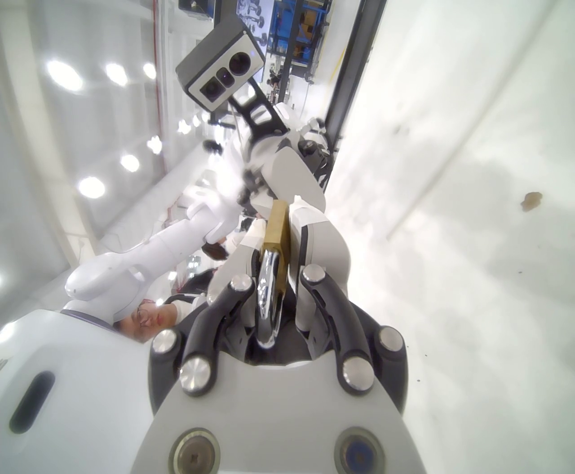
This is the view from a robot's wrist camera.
- What is the true 3D distance from the surface at (401, 384) to the surface at (305, 78)?
A. 82.0 inches
B. 589.2 inches
C. 305.3 inches
D. 158.2 inches
- D
- camera to the surface at (182, 15) distance pls
A. 146.6 inches
B. 82.6 inches
- A
- Range to the surface at (115, 364)?
A. 20.4 inches
B. 37.4 inches
C. 11.1 inches
D. 6.0 inches
- C
- I'm checking: the surface at (305, 78) further than 300 inches from the camera?
A. Yes
B. No
- B
- What depth does the camera see the surface at (401, 384) at?
A. 5.8 inches
B. 9.1 inches
C. 2.4 inches
D. 3.7 inches
- C
